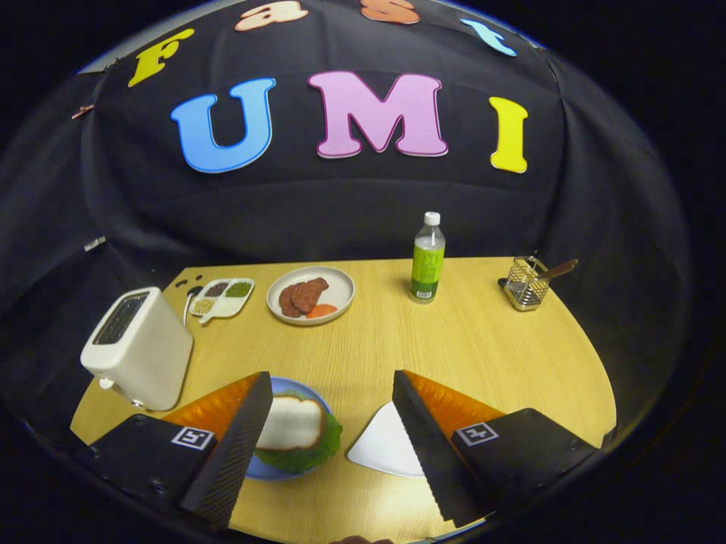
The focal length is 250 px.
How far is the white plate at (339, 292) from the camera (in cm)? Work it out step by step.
Actual size ≈ 20.0 cm
Opposite edges: (267, 295), (353, 295)
Size in pixels = 353 − 267 = 86 px
Depth = focal length × actual size ÷ size in pixels = 250 × 20.0 ÷ 86 = 58.1 cm
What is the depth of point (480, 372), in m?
0.337
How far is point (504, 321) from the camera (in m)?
0.422
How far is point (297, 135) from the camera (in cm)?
52.8
